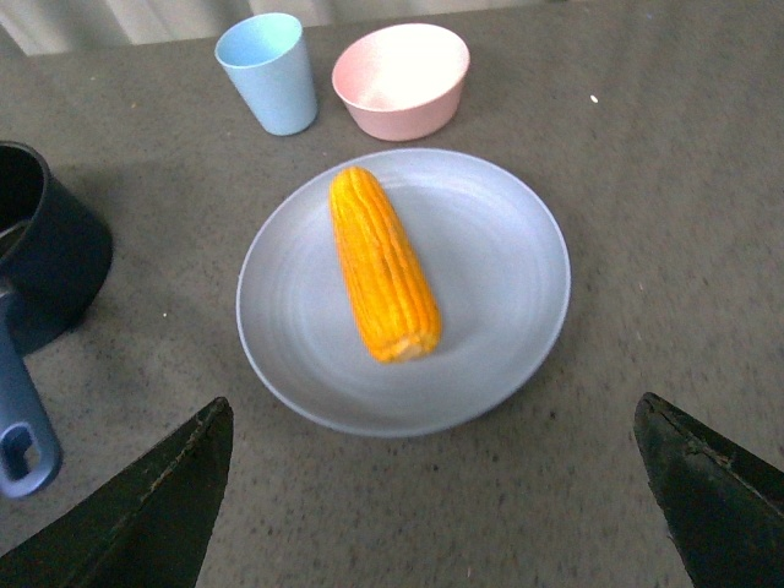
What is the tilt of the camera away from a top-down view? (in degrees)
33

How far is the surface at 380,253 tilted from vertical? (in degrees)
84

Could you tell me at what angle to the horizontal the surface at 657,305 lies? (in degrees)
0

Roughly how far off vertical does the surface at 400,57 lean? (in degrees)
32

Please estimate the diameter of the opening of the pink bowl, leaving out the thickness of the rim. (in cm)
11.0

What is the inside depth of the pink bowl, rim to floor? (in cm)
4.3

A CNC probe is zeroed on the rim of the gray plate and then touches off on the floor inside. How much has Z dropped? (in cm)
2.4

